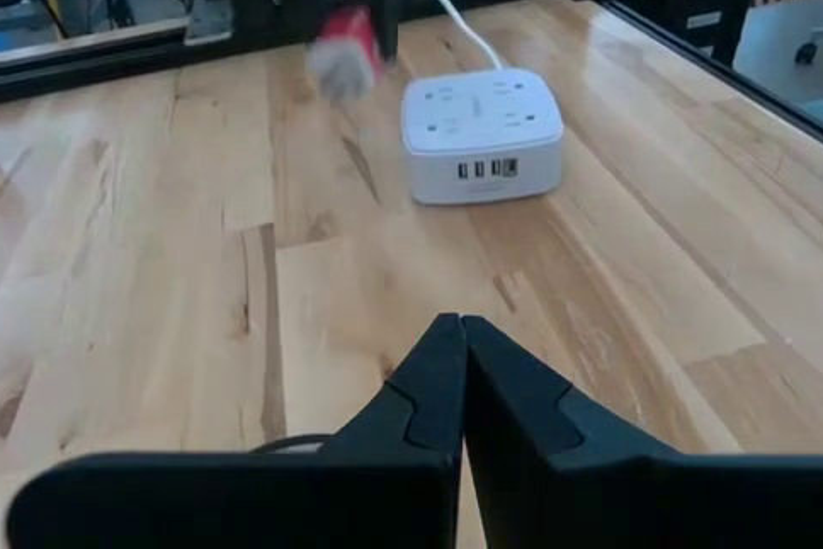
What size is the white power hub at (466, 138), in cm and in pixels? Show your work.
Actual span: about 9.8 cm
Opposite edges: (405, 145), (562, 128)
Span in the image = sqrt((562 - 405)^2 + (145 - 128)^2) = 158 px
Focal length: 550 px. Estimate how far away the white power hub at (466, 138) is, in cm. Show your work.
Depth = focal length * actual span / span in the image = 550 * 9.8 / 158 = 34.1 cm
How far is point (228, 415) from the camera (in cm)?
27.4
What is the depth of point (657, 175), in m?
0.373
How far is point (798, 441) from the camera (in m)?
0.231
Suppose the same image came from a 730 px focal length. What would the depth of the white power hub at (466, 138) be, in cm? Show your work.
Depth = focal length * actual span / span in the image = 730 * 9.8 / 158 = 45.3 cm
